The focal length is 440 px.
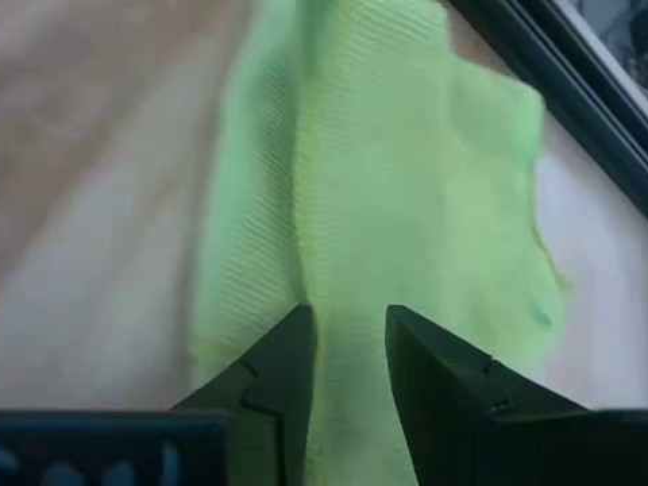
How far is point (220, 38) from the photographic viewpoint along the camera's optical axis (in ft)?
0.487

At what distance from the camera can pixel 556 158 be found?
0.275 meters

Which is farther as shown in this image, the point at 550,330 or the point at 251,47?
the point at 550,330

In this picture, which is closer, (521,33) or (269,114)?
(269,114)

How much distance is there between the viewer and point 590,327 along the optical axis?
0.760ft

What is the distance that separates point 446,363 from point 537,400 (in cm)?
1.5

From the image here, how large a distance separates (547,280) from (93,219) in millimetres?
187

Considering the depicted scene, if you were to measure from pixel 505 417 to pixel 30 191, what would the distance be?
0.353 ft

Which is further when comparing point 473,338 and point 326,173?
point 473,338

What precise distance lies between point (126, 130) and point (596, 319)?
0.243 meters

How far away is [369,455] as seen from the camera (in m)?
0.124

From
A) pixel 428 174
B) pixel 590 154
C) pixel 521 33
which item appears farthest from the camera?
pixel 590 154

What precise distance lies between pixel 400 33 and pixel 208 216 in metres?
0.088

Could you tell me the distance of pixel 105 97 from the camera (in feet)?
0.386

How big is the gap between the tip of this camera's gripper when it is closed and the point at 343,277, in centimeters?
2.6

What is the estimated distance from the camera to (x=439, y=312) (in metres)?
0.154

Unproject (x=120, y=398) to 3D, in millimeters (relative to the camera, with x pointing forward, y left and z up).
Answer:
(97, 46, -35)

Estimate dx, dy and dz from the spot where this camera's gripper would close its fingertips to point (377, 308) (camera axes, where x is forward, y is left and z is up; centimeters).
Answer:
(2.9, -1.0, -0.2)

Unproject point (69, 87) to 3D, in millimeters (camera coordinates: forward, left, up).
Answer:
(113, 68, 41)

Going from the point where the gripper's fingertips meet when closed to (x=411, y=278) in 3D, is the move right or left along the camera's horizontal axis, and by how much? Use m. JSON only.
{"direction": "right", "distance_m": 0.023}

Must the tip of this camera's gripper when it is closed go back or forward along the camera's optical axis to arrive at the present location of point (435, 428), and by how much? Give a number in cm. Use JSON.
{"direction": "back", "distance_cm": 3.4}

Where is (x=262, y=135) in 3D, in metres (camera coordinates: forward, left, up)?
(0.136, 0.019, 0.033)

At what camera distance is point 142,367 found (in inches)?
4.00

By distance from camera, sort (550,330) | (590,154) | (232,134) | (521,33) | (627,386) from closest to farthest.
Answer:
1. (232,134)
2. (550,330)
3. (627,386)
4. (521,33)
5. (590,154)

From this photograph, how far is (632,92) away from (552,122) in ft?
0.679

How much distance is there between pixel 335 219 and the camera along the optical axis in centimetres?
13.6

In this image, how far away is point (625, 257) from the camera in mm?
288
